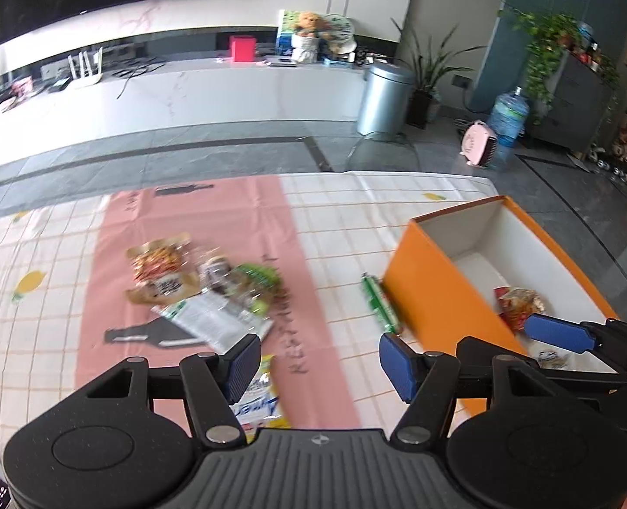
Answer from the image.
**How far would I have to move to get from the spot at (551, 229) to the pink cloth seen at (197, 220) in a straight line? Roughly is fine. Reply in plain English.**
Around 171 centimetres.

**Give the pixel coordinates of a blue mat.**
This photo doesn't show any blue mat.

**Does the photo show a green stick?**
Yes

**Is the yellow-blue packet set back farther from the camera than the spot at (101, 182)?**
No

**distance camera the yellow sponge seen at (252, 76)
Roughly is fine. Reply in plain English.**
This photo doesn't show any yellow sponge.

